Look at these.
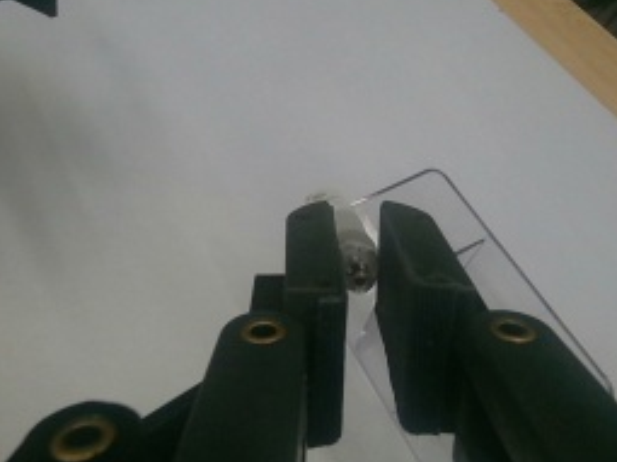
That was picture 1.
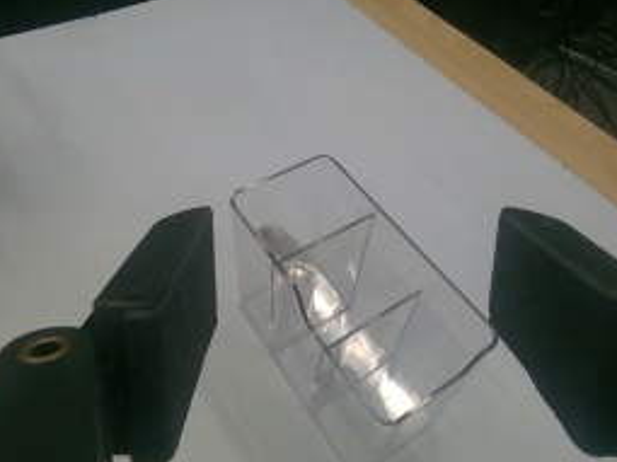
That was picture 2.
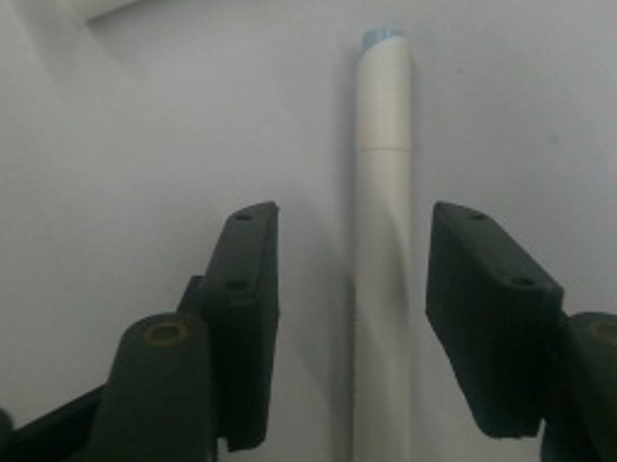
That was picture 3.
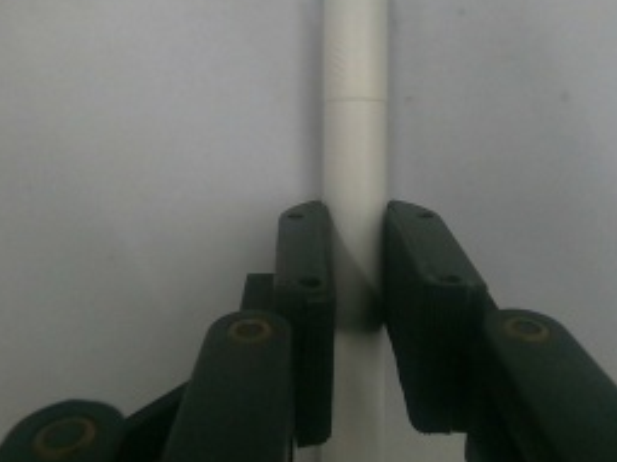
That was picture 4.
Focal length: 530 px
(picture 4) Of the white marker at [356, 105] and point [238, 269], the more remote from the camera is point [238, 269].
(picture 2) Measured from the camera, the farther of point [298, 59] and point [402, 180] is point [298, 59].
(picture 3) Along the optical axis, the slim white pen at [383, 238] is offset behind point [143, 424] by 7.0cm.
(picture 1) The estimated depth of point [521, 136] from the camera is 41.6cm.
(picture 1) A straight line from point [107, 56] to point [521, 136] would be 34.1cm long.
